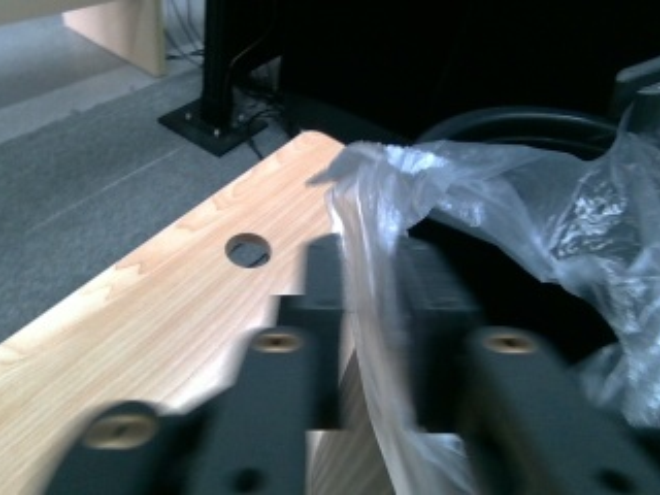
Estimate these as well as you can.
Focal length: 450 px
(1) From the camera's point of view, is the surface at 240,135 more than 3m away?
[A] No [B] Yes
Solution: A
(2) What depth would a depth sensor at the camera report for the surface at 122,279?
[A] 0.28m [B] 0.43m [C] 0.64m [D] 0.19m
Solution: B
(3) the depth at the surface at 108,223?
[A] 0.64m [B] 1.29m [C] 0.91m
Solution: B
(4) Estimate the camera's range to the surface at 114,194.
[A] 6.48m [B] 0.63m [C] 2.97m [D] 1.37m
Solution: D
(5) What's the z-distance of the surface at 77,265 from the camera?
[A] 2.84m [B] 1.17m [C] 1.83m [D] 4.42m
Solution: B
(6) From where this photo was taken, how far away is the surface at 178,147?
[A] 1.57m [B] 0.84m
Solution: A
